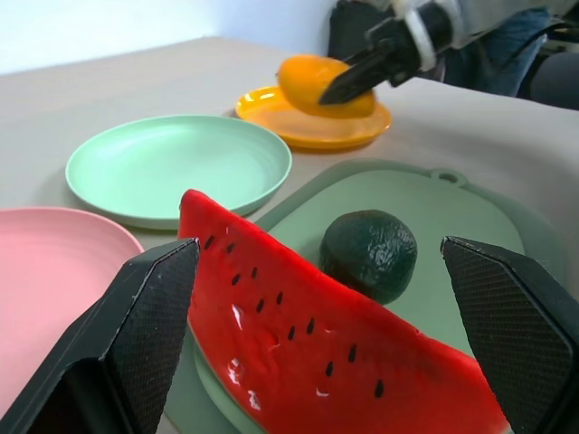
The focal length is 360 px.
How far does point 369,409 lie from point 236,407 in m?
0.068

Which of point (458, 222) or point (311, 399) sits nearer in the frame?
point (311, 399)

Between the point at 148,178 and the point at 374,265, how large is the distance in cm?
22.9

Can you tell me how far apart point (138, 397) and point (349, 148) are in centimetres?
36.3

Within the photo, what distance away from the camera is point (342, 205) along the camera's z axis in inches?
11.88

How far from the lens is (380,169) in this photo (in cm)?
35.7

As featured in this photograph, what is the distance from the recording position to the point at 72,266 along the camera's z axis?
228mm

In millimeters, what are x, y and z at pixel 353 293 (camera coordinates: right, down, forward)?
(22, 26, 124)

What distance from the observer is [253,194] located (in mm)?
307

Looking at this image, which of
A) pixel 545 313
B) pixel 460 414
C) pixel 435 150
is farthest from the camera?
pixel 435 150

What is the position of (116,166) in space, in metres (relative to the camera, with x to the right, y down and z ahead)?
(-0.165, -0.050, 0.338)

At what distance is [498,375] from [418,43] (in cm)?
31.7

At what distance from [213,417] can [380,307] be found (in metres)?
0.098

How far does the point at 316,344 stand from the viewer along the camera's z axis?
0.131 metres

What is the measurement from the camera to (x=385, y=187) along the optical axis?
32.6 cm

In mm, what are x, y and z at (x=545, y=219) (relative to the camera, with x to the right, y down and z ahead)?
(216, 0, 298)

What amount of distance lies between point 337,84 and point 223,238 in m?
0.248

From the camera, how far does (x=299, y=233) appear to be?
0.269 m

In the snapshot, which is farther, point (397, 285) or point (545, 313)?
point (397, 285)

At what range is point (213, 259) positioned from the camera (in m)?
0.158

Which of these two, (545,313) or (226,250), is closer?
(545,313)

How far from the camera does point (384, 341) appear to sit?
11.4cm

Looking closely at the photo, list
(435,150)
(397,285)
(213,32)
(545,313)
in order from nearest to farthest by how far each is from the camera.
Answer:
(545,313) < (397,285) < (435,150) < (213,32)
